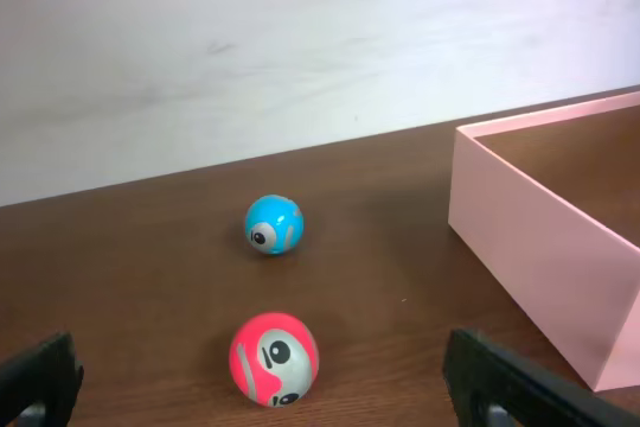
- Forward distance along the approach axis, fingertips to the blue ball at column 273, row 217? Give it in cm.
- 25.9 cm
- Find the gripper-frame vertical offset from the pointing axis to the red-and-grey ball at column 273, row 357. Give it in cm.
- down by 10.4 cm
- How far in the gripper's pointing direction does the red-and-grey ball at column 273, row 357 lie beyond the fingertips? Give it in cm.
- 9.6 cm
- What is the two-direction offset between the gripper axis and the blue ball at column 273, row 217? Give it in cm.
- right by 0.7 cm; down by 9.3 cm
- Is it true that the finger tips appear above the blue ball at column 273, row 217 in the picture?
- no
